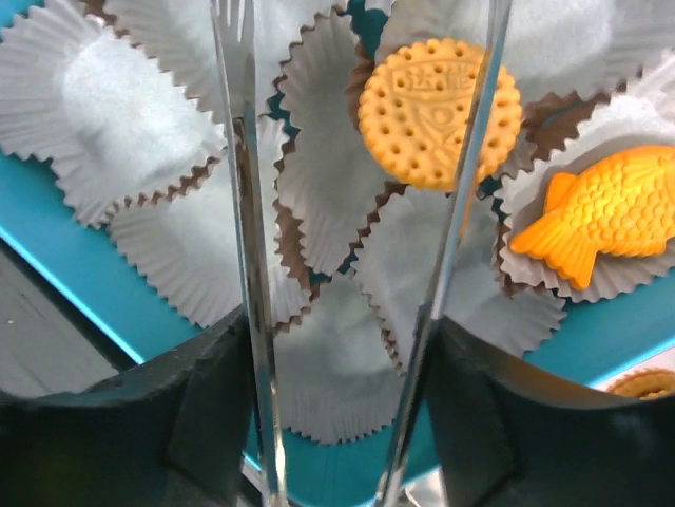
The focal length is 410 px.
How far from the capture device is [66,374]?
0.200m

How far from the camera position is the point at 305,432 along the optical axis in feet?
0.532

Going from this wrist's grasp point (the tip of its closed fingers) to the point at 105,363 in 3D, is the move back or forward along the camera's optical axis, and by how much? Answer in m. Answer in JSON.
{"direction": "forward", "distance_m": 0.048}

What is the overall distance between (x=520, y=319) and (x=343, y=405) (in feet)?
0.248

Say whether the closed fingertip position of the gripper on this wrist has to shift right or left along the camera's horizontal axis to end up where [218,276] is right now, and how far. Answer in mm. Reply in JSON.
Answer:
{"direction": "left", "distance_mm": 42}

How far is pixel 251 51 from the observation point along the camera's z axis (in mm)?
123

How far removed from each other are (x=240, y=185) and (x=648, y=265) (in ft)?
0.442

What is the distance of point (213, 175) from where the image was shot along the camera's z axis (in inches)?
5.47

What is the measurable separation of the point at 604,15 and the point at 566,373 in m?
0.112

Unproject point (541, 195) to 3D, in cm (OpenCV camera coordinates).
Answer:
(6.7, -2.1, 13.8)

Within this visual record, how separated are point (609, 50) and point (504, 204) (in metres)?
0.058

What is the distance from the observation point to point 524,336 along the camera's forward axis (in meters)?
0.144

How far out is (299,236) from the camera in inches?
5.39

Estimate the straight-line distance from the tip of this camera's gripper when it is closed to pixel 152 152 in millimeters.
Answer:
91

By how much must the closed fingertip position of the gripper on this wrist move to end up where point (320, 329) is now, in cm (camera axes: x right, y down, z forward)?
(-0.6, 0.7, 0.6)

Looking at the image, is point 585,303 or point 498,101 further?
point 585,303

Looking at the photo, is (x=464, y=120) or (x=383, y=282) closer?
(x=464, y=120)

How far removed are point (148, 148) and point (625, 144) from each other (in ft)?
0.556

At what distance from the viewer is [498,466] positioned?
0.068 m

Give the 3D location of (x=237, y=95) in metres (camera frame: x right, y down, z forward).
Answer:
(-0.032, -0.049, 0.125)

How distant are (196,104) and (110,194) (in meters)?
0.043

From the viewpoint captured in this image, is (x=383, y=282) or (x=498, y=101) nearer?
(x=498, y=101)

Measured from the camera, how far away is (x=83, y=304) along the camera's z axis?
0.121 metres

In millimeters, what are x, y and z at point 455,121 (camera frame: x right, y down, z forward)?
(33, -40, 120)

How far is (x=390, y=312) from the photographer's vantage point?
148 mm
